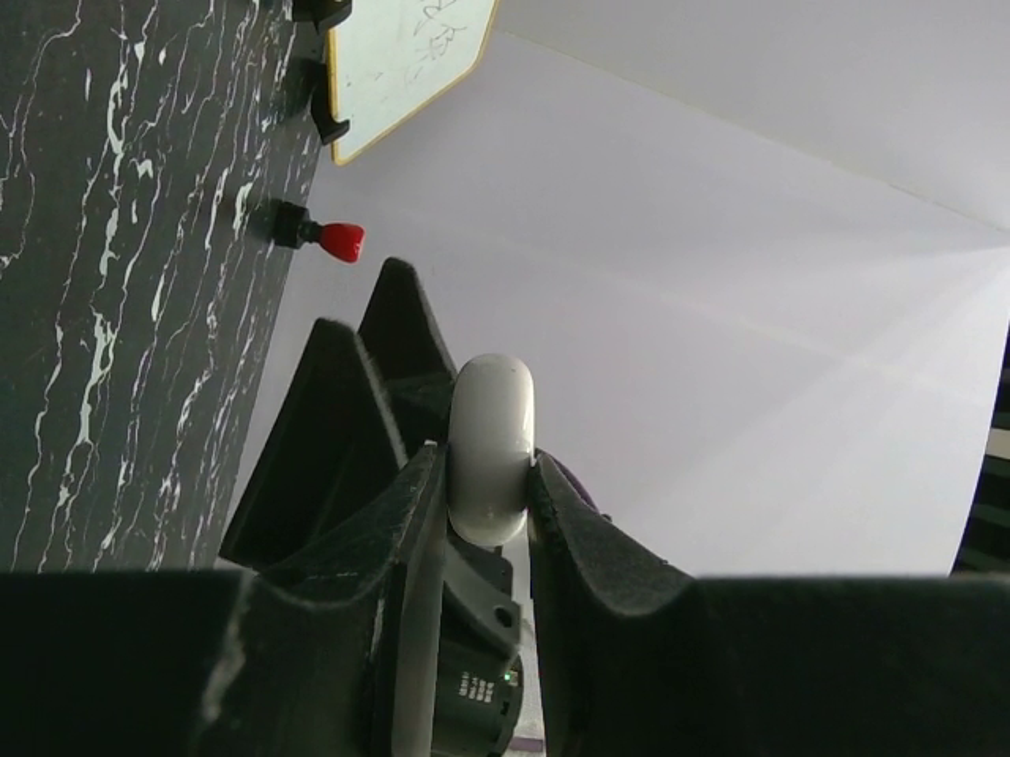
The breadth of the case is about 19 mm.
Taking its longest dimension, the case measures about 45 mm.
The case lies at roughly 139 mm from the camera.
